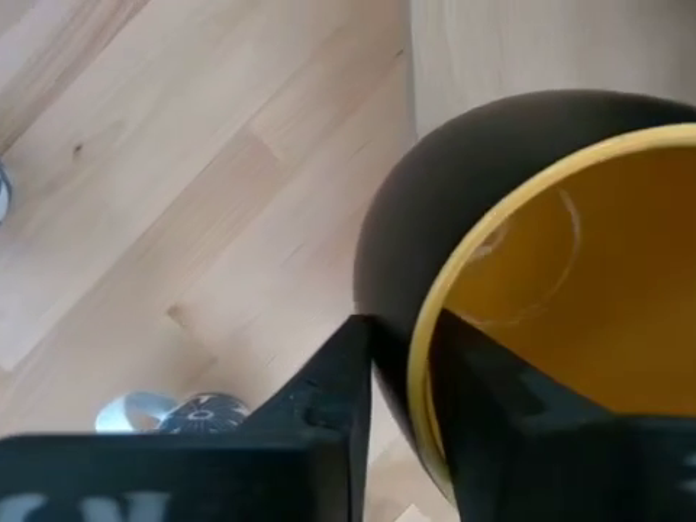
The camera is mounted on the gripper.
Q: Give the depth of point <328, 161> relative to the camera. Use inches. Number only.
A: 12.8
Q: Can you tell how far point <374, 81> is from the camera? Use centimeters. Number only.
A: 32.3
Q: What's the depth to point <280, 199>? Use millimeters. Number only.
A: 322
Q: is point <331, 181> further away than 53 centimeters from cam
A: Nope
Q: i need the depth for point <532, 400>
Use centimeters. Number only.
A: 6.5
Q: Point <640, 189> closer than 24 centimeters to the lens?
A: Yep
